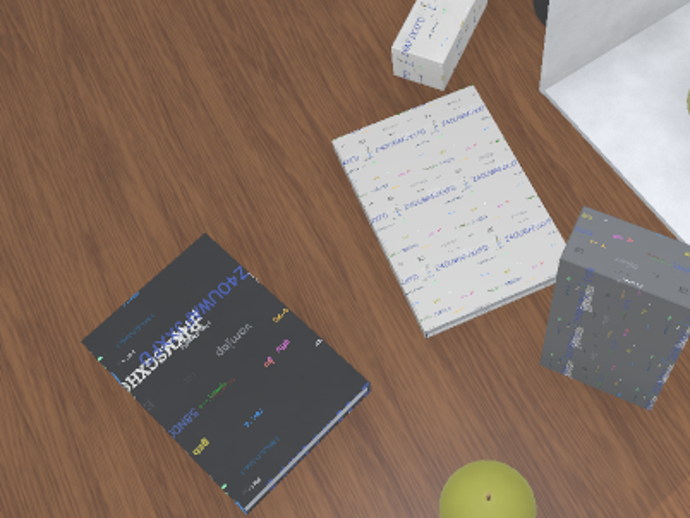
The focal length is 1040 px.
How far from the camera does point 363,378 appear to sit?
0.72 meters

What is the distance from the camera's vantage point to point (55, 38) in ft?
2.95

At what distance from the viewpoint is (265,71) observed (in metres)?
0.86

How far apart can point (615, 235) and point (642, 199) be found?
0.697 feet

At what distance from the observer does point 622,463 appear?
0.69 metres

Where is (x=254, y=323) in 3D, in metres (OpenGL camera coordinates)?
(-0.064, -0.046, -0.744)

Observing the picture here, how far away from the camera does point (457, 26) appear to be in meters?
0.82

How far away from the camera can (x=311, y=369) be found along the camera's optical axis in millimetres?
724

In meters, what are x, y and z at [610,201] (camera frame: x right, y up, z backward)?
(0.201, 0.044, -0.777)

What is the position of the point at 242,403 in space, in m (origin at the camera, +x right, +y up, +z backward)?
(-0.070, -0.099, -0.718)

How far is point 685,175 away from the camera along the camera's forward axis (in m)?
0.77

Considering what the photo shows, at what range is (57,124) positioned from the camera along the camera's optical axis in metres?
0.86

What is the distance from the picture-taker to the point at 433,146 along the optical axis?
0.80m
